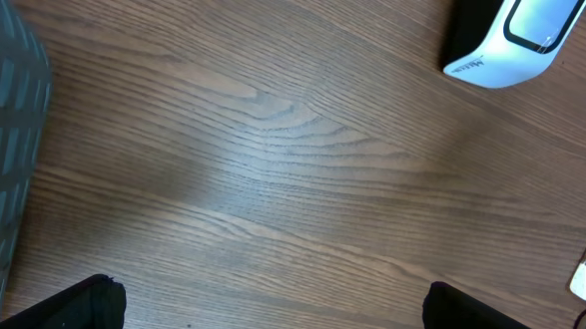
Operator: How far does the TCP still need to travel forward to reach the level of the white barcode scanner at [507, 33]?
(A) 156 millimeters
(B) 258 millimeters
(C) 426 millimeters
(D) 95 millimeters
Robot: B
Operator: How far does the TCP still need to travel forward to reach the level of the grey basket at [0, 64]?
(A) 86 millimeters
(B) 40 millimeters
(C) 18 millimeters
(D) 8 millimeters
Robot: A
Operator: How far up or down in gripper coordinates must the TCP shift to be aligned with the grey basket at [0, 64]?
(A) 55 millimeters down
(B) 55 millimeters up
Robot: B
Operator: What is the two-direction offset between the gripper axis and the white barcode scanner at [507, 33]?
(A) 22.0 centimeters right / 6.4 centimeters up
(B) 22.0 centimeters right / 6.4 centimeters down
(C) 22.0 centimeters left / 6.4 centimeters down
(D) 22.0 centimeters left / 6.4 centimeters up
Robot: A
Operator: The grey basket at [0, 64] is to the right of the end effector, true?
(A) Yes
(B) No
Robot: B
